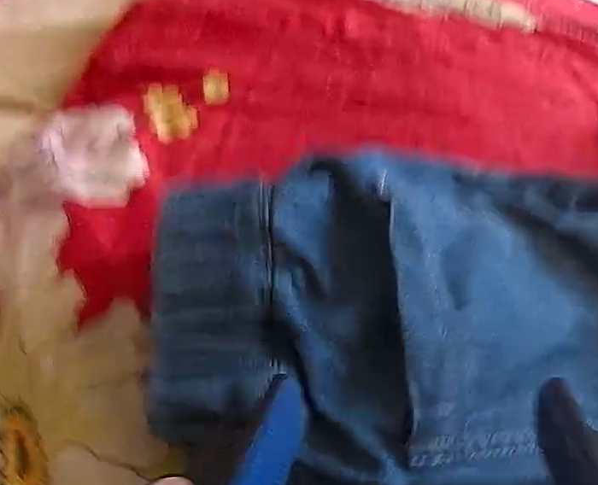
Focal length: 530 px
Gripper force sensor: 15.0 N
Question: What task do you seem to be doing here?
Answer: Handling or folding a garment

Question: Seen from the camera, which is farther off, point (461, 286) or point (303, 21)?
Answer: Point (303, 21)

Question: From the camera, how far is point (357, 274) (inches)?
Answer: 6.5 inches

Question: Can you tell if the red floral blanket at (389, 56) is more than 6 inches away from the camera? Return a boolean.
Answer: True

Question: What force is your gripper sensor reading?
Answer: 15.0 N

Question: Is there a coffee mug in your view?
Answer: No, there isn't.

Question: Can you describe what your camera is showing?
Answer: A blue garment with a ribbed band lies on a red and beige floral fabric, with the tips of a gripper visible at the bottom of the view.

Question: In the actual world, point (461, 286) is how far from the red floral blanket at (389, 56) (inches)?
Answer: 9.2 inches

